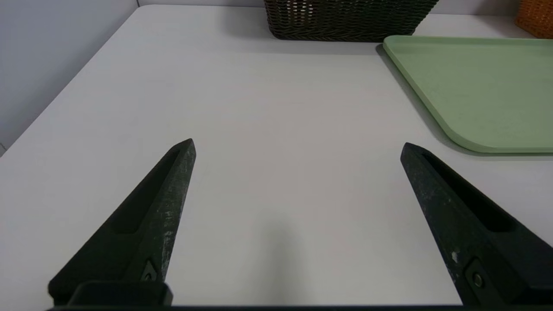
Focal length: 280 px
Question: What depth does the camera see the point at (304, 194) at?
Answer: roughly 230 mm

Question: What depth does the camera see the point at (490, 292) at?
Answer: roughly 72 mm

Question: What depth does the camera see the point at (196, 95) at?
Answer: roughly 327 mm

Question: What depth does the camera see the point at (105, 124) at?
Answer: roughly 283 mm

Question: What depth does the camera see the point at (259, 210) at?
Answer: roughly 217 mm

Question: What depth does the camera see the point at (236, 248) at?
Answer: roughly 194 mm

